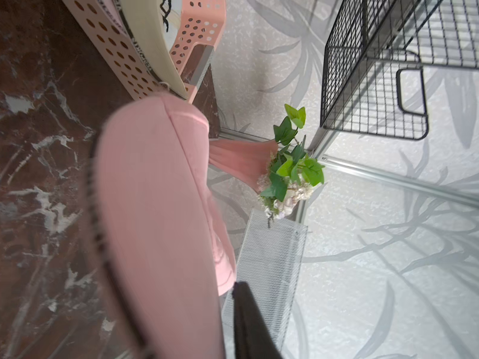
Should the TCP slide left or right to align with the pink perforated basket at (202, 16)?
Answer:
Easy: left.
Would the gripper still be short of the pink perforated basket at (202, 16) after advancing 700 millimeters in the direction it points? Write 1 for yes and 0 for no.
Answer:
0
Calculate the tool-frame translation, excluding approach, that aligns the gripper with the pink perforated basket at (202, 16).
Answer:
Move the gripper 31 millimeters left and 166 millimeters up.
